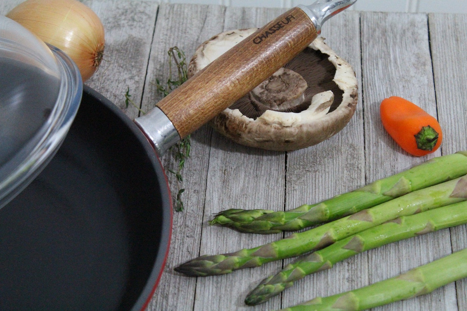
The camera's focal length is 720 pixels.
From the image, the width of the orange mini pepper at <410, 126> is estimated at 0.03 meters.
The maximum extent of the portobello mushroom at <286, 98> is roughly 0.11 meters.
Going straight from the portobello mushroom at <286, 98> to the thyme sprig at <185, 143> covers 0.07 meters.
